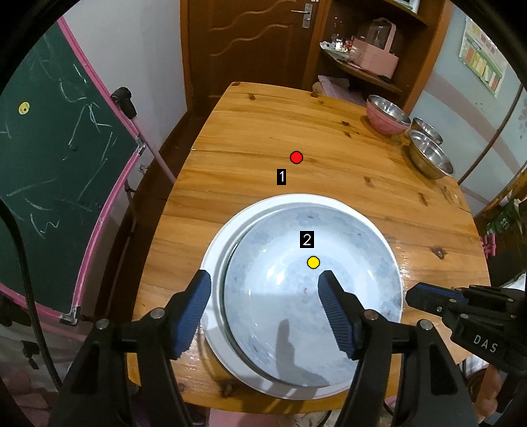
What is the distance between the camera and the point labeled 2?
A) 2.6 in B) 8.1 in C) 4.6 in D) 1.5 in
B
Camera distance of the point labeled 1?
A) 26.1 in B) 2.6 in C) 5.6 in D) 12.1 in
D
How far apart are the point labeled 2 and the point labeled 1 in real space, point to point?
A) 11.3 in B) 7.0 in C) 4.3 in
B
